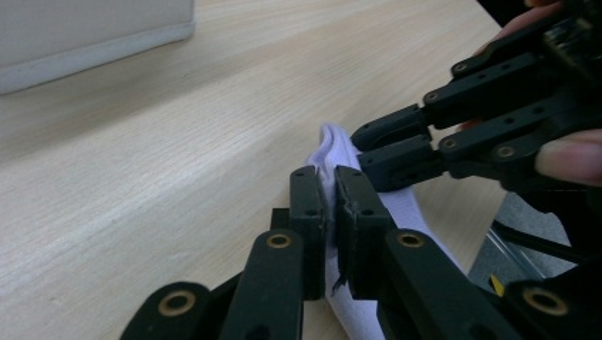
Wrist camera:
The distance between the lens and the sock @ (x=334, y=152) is 138 mm.
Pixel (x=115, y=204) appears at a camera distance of 121 mm.
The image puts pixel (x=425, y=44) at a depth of 294 mm.
